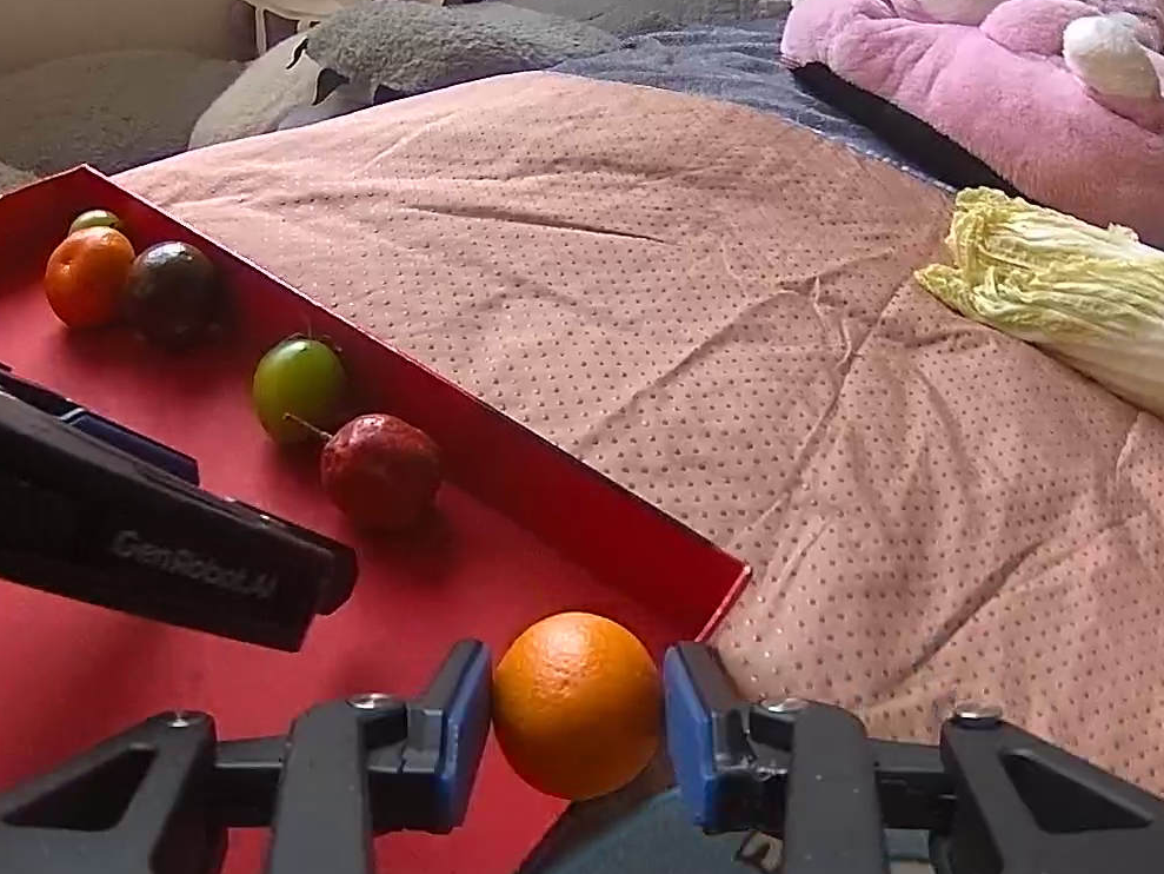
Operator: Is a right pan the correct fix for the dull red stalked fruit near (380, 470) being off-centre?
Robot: No
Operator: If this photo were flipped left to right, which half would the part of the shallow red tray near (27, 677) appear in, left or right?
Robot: Right
